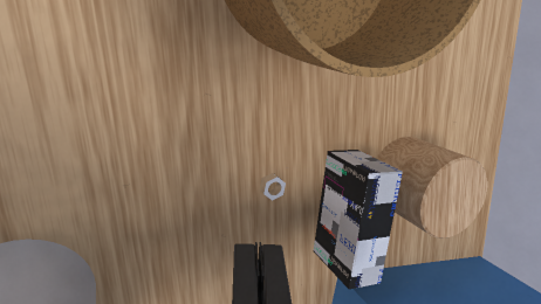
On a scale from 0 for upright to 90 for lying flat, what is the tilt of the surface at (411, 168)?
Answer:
~0 degrees.
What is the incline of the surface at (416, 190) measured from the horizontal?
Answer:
~90 degrees.
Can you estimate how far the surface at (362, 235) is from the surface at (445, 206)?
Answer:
~2 in.
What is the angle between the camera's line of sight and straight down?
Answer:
~32 degrees.
